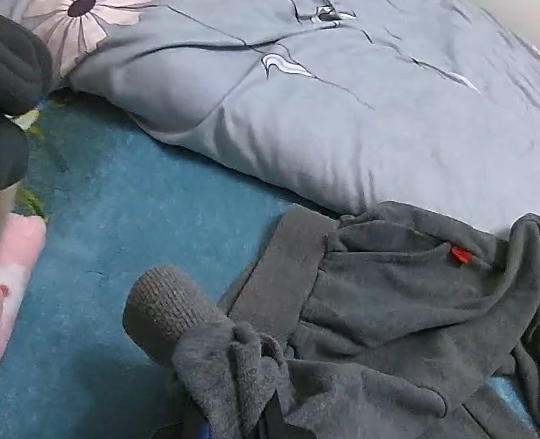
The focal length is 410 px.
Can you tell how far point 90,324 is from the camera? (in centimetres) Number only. 23.3
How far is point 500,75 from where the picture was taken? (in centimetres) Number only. 68.0
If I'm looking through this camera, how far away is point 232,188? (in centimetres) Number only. 33.1
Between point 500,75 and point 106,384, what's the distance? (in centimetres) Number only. 82.9
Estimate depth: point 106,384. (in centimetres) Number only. 21.3
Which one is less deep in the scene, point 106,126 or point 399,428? point 399,428
